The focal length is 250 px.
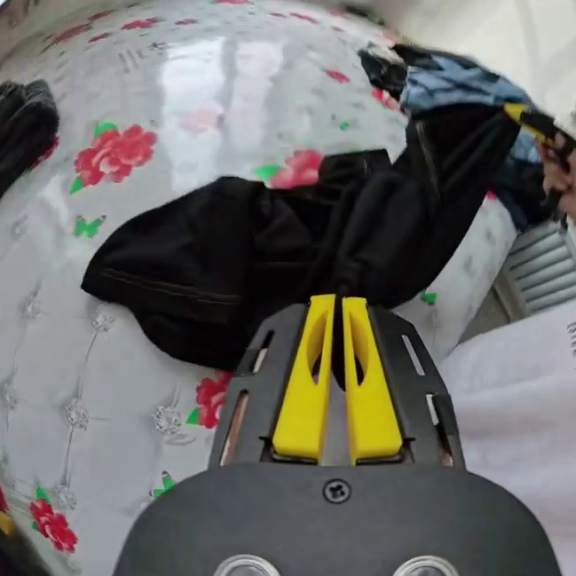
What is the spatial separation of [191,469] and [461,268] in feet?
2.352

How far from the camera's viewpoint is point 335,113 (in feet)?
2.035

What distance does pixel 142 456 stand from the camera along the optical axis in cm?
27.4

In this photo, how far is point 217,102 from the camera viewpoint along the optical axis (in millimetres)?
520

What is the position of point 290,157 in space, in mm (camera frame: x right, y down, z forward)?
(-4, -282, 506)

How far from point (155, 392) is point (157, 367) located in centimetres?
3.5

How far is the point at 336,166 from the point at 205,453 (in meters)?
0.570

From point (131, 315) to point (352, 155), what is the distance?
539 mm

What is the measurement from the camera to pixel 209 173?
1.455ft

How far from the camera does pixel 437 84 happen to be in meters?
0.688

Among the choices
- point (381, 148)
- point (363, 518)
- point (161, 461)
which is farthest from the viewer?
point (381, 148)

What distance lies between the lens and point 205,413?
0.319 meters

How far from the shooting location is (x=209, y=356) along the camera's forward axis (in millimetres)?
329

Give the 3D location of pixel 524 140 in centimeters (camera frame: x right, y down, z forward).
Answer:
(93.6, -65.2, 61.8)

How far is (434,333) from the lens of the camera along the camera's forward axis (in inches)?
17.84

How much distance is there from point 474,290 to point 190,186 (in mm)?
701

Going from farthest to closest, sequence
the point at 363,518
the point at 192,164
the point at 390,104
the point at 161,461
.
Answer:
1. the point at 390,104
2. the point at 192,164
3. the point at 161,461
4. the point at 363,518

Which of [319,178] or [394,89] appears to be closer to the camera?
[319,178]

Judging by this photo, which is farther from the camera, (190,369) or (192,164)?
(192,164)

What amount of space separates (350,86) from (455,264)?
739mm

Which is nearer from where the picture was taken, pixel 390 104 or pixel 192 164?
pixel 192 164

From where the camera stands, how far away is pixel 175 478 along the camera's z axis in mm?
272

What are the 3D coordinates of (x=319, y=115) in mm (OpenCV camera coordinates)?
(63, -472, 593)
